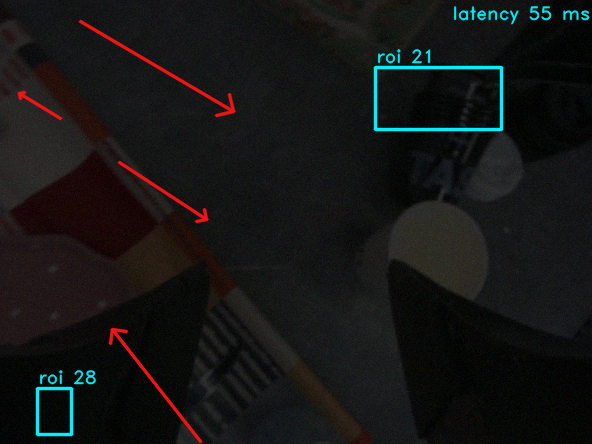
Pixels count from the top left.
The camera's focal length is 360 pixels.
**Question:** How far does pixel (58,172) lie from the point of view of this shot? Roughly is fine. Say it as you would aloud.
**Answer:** thirty-three centimetres

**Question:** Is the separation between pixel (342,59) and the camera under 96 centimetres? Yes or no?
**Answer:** yes

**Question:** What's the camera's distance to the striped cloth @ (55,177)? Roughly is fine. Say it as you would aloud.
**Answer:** thirty-three centimetres

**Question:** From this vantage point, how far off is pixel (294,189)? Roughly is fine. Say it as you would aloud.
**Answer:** thirty-nine centimetres

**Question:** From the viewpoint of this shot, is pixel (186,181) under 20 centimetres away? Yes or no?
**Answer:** no

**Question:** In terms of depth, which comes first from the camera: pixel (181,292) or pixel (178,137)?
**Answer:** pixel (181,292)

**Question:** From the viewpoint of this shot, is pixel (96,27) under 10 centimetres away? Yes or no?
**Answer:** no

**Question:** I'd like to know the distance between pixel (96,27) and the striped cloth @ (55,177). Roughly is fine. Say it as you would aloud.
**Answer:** sixteen centimetres

